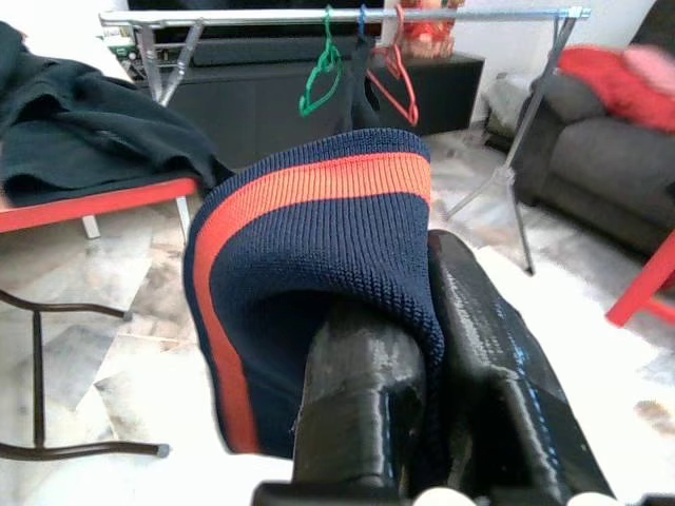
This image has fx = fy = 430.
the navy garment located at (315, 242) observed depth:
6.7 cm
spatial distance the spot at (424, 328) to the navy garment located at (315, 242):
2.1 cm
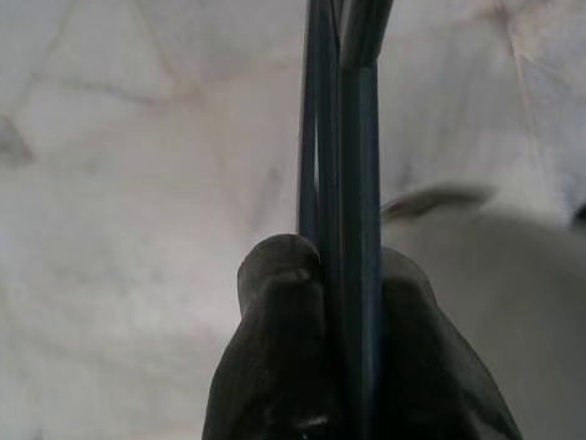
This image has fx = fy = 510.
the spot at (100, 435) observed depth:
67.7 cm
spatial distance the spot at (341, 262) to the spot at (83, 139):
64.0 cm
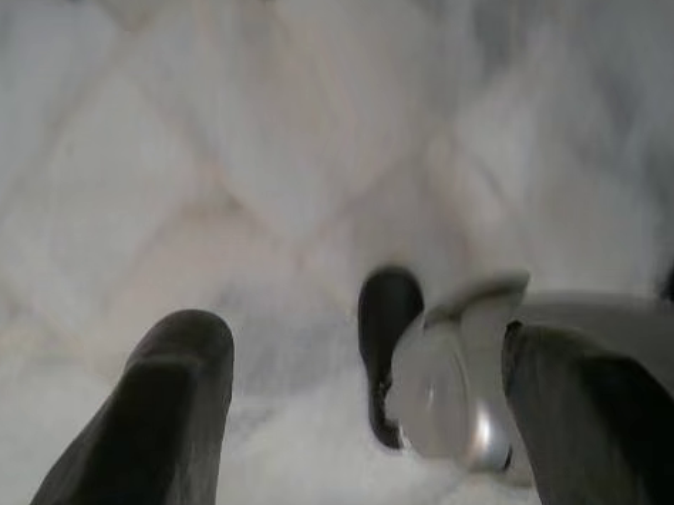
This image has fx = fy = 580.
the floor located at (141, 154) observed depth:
61.1 cm
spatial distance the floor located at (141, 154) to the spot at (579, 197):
46.8 cm
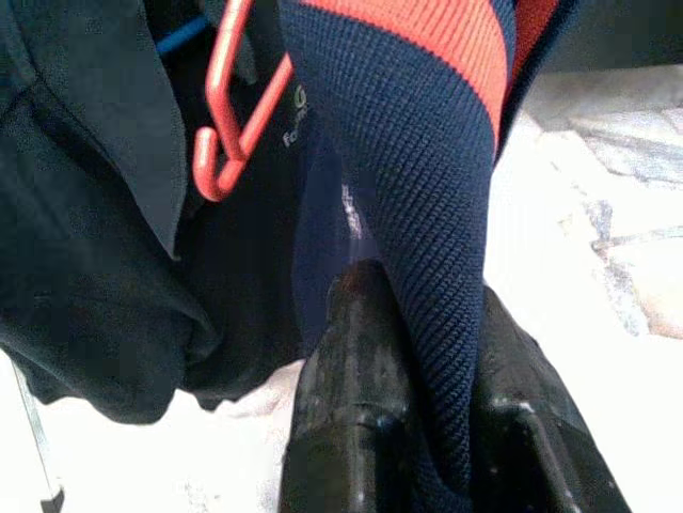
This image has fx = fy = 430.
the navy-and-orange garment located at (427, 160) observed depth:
5.8 cm
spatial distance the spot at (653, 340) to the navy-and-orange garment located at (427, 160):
101.9 cm
